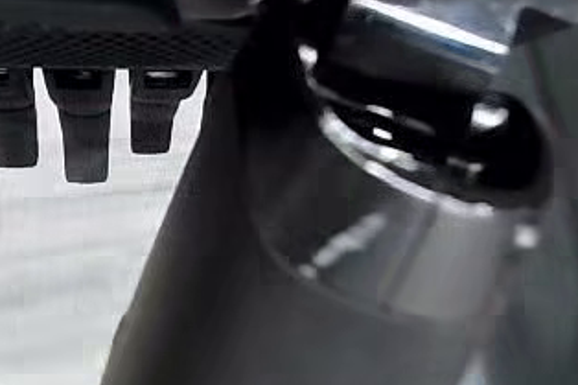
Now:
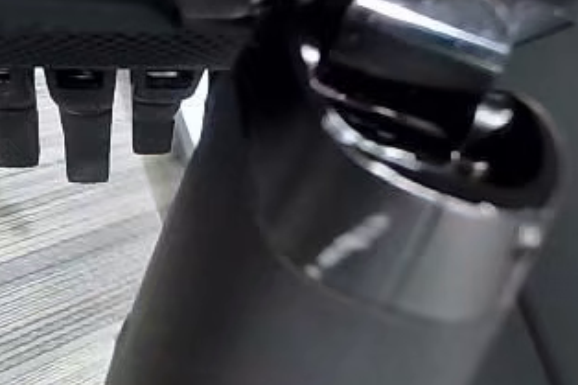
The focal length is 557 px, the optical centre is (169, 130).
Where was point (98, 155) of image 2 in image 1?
on the gripper
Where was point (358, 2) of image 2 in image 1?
on the gripper
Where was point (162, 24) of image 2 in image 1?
on the gripper
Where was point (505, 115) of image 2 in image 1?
on the gripper
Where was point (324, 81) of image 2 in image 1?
on the gripper
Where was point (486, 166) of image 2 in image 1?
on the gripper
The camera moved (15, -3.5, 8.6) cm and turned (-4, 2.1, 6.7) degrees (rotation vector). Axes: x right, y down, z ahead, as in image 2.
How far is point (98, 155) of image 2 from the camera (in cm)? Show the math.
In image 1: it moves with the camera, so can't triangulate
Depth ~ 19.4 cm
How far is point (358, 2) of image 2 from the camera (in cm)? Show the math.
In image 1: it moves with the camera, so can't triangulate
Depth ~ 6.8 cm
